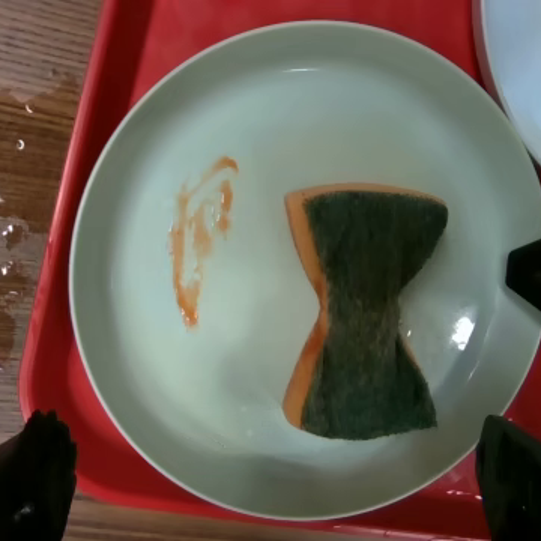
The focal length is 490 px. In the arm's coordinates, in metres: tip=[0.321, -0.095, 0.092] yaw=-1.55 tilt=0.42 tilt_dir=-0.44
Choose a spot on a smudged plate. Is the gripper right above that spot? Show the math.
Smudged plate: pixel (244, 374)
Where the gripper would land: (223, 337)
Error right in the image ~ 0.009 m
Error up in the image ~ -0.015 m
Image right, in the arm's axes = (cos(yaw), sin(yaw)) = (cos(-1.55), sin(-1.55)) = (0.021, -1.000)
Image up, in the arm's axes = (-sin(yaw), cos(yaw)) = (1.000, 0.021)
Move = error right * image right + error up * image up = 0.009 * (0.021, -1.000) + (-0.015) * (1.000, 0.021) = (-0.015, -0.009) m
New position = tip + move = (0.321, -0.095) + (-0.015, -0.009) = (0.306, -0.104) m
Length of the move = sqrt((-0.015)**2 + (-0.009)**2) = 0.017 m
Lined up (within 0.02 m)? 0.017 < 0.02, so yes
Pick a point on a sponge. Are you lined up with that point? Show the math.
Sponge: pixel (365, 314)
Where the gripper would land: (223, 337)
Error right in the image ~ 0.044 m
Error up in the image ~ 0.014 m
Image right, in the arm's axes = (cos(yaw), sin(yaw)) = (cos(-1.55), sin(-1.55)) = (0.021, -1.000)
Image up, in the arm's axes = (-sin(yaw), cos(yaw)) = (1.000, 0.021)
Move = error right * image right + error up * image up = 0.044 * (0.021, -1.000) + 0.014 * (1.000, 0.021) = (0.015, -0.044) m
New position = tip + move = (0.321, -0.095) + (0.015, -0.044) = (0.336, -0.139) m
Length of the move = sqrt(0.015**2 + (-0.044)**2) = 0.046 m
Lined up (within 0.02 m)? 0.046 >= 0.02, so no
